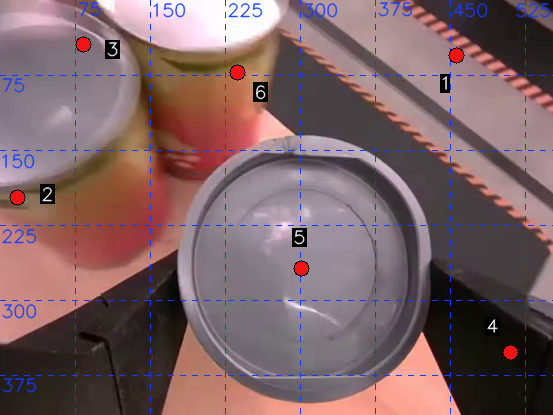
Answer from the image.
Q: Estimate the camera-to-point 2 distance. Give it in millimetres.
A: 105
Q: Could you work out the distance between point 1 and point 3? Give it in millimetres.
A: 1905
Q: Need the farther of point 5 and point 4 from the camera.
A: point 5
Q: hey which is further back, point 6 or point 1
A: point 1
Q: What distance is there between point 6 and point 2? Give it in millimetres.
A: 83
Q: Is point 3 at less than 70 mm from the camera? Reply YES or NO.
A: NO
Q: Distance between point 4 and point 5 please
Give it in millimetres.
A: 48
